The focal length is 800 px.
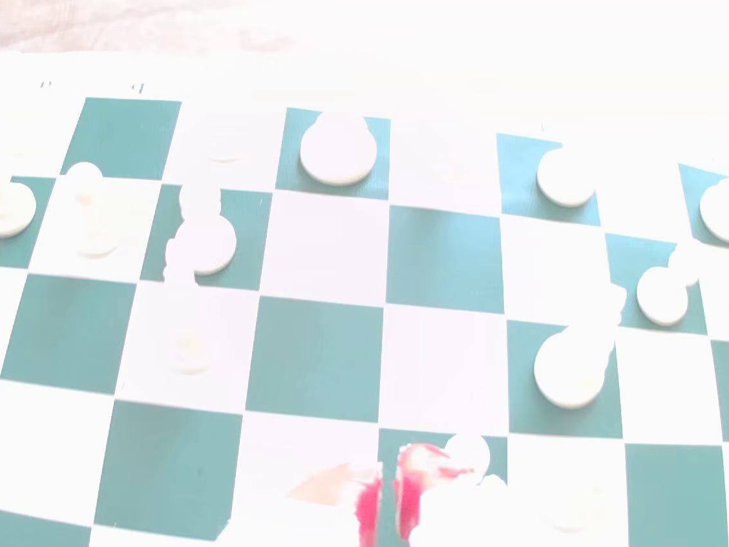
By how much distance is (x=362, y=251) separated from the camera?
9.65 inches

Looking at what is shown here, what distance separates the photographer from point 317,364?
222 millimetres

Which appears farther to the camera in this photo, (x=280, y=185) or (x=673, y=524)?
(x=280, y=185)

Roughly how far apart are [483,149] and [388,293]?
0.071m

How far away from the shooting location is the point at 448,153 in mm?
272

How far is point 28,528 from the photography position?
7.37 inches

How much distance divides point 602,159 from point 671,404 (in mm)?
98

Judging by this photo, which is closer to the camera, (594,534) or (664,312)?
(594,534)

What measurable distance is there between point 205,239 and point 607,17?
215 millimetres

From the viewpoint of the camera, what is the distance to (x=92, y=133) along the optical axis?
10.45 inches

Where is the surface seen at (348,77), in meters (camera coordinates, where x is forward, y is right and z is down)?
(0.290, -0.005, -0.074)

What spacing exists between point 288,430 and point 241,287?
1.89 inches

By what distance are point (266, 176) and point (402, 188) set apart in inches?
1.76

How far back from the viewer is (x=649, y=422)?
0.220 m

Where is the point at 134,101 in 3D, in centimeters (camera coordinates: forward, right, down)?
(27.6, -8.3, -6.4)

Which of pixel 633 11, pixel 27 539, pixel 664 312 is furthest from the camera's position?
pixel 633 11

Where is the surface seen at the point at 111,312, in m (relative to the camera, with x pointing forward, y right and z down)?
(0.226, -0.074, 0.011)

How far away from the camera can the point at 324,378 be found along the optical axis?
0.722 ft

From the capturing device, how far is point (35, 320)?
222 millimetres

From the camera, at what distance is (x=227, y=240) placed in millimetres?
241

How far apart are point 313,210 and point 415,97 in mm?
66

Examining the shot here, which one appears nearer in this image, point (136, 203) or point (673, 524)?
point (673, 524)

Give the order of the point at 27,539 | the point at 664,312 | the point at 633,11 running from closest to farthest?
the point at 27,539 → the point at 664,312 → the point at 633,11
